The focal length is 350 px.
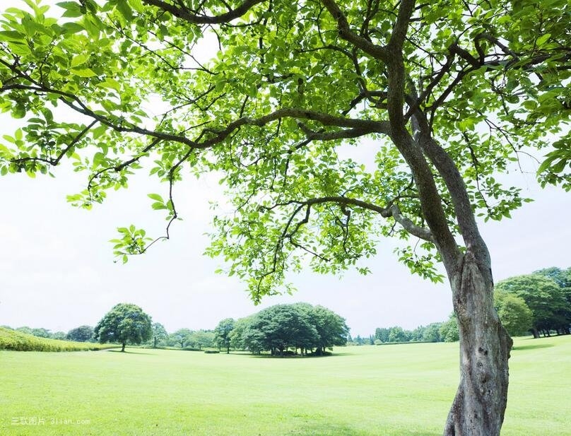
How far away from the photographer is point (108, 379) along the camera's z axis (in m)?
25.5

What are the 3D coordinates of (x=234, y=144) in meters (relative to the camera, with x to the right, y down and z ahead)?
(-1.19, -1.70, 8.13)

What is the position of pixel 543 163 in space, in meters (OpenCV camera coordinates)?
(1.52, -0.32, 2.06)

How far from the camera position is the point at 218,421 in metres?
13.5

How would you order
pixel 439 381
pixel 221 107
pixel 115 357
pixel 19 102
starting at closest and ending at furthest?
pixel 19 102 < pixel 221 107 < pixel 439 381 < pixel 115 357

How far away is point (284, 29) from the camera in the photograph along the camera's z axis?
20.9 feet

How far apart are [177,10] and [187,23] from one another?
12.2 ft

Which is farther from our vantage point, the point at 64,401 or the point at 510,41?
the point at 64,401

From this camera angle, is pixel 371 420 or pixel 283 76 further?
pixel 371 420

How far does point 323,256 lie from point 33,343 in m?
57.7

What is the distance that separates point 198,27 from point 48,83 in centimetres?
287

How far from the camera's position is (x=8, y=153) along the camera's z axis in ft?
14.3

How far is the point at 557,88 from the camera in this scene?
2180 mm

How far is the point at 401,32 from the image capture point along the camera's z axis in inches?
150

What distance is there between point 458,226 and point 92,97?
17.0ft

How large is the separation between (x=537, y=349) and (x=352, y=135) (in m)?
57.1

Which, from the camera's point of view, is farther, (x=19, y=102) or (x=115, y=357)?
(x=115, y=357)

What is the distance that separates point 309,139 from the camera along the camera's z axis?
20.2 ft

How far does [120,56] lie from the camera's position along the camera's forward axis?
240 inches

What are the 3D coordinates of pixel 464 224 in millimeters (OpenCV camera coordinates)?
(2600, 92, 5090)

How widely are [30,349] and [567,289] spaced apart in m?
102

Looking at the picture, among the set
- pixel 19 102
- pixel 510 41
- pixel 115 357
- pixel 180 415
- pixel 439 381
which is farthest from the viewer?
pixel 115 357

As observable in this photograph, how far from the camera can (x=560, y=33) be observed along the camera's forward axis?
3279mm
